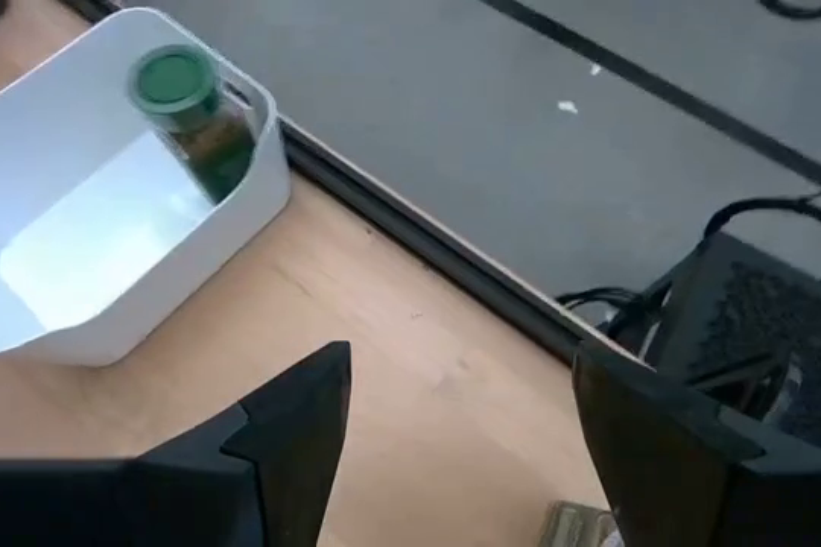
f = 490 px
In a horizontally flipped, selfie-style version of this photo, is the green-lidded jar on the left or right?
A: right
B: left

A

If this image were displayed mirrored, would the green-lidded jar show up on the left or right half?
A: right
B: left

A

